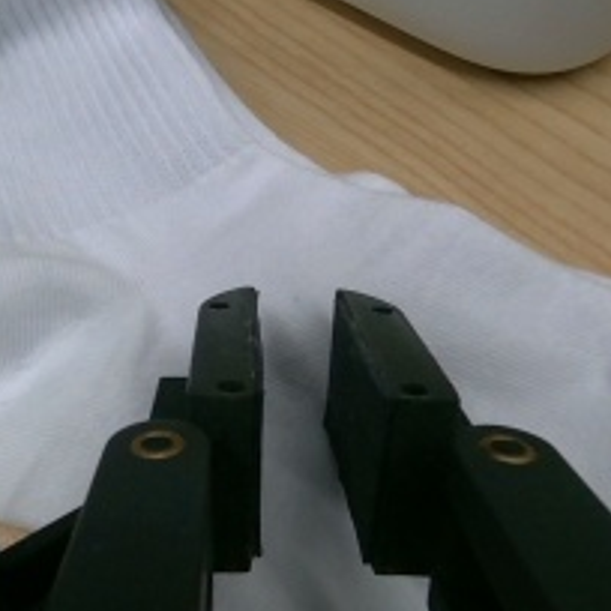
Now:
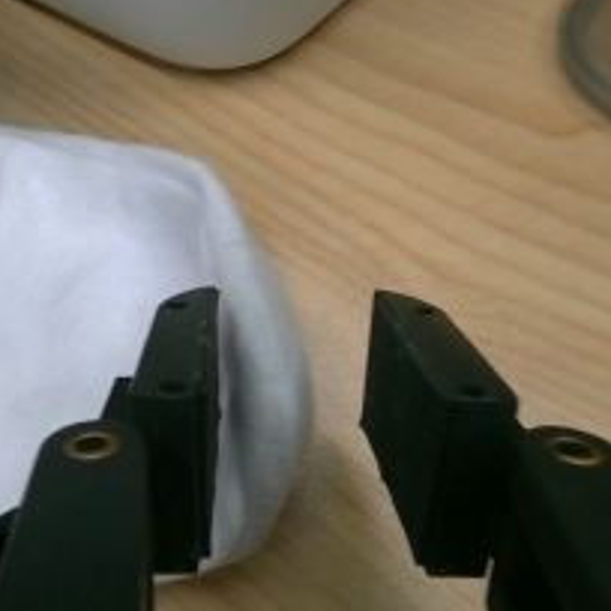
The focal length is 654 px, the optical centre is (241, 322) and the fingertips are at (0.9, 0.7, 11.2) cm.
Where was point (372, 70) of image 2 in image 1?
out of view
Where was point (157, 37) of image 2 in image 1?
[449, 34]
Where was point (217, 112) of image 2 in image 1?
[521, 123]
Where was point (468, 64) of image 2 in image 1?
out of view
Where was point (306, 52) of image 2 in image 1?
out of view
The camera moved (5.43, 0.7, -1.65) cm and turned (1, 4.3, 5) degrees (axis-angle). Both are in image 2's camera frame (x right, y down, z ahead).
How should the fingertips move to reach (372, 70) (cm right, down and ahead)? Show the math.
Same point in image 1: out of view, so can't triangulate
Estimated depth ≈ 17.4 cm
Right of the camera = (x - centre x) · depth / focal length = (372 - 241) · 17.4 / 654 = 3.5 cm
Down from the camera = (y - centre y) · depth / focal length = (70 - 322) · 17.4 / 654 = -6.7 cm
Offset = (right, down, depth) - fingertips = (3.5, -6.7, 17.4) - (0.9, 0.7, 11.2) = (2.6, -7.4, 6.2) cm
Between the fingers? no
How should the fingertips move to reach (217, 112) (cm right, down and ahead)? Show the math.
Same point in image 1: (521, 123)
Lens distortion: small
Without the rotation = (521, 123) rotated by (-1, -4.3, -5) degrees = (446, 120)
Shift in x = 446 - 217 = 229 px
Pixels from centre = 446 - 241 = 205 px
Depth = (focal length · move right - pixels from centre · move ahead) / shift = (654 · 5.43 - 205 · (-1.65)) / 229 = (3551.22 - (-338.25)) / 229 = 3889.47 / 229 = 17.0 cm
Right of the camera = (x - centre x) · depth / focal length = (217 - 241) · 17.0 / 654 = -0.6 cm
Down from the camera = (y - centre y) · depth / focal length = (112 - 322) · 17.0 / 654 = -5.5 cm
Offset = (right, down, depth) - fingertips = (-0.6, -5.5, 17.0) - (0.9, 0.7, 11.2) = (-1.5, -6.2, 5.8) cm
Between the fingers? no
